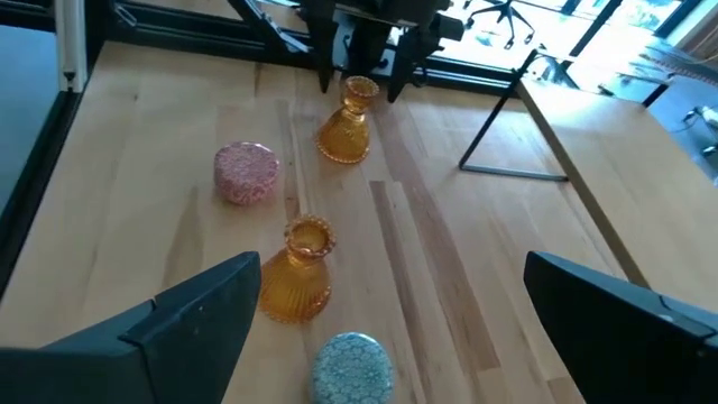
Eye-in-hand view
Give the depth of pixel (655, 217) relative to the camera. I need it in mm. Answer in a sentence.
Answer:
Seen from the camera, pixel (655, 217) lies at a depth of 316 millimetres.
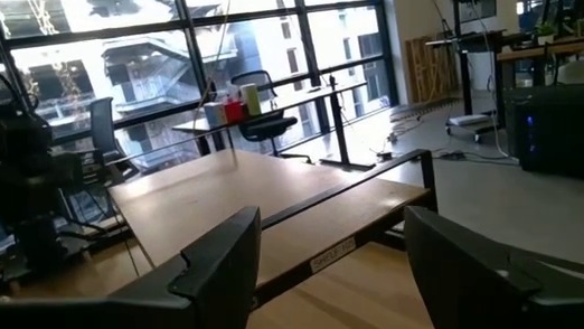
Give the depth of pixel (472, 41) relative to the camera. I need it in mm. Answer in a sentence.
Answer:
Seen from the camera, pixel (472, 41) lies at a depth of 3135 millimetres.
